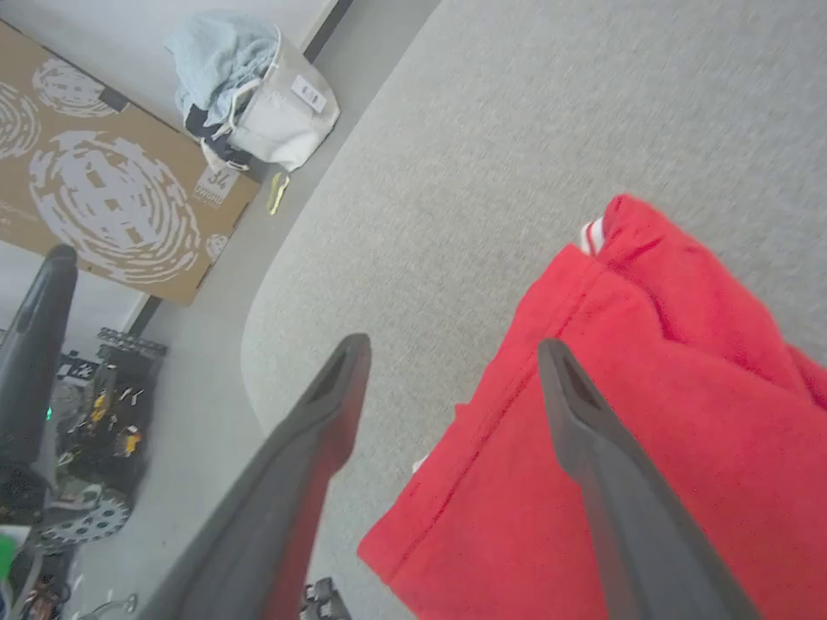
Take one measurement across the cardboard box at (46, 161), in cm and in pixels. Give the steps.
Physical size ≈ 51.6 cm
Opposite edges: (16, 245), (80, 71)
Apparent size = √((80 − 16)² + (245 − 71)²) = 185 px
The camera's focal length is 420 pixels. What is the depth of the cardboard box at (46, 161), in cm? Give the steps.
Depth = focal length × physical size / apparent size = 420 × 51.6 / 185 = 117.1 cm
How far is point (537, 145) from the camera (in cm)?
22.8
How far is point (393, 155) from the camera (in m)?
0.329
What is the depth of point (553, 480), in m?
0.145
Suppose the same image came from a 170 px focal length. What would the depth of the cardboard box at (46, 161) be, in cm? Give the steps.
Depth = focal length × physical size / apparent size = 170 × 51.6 / 185 = 47.4 cm
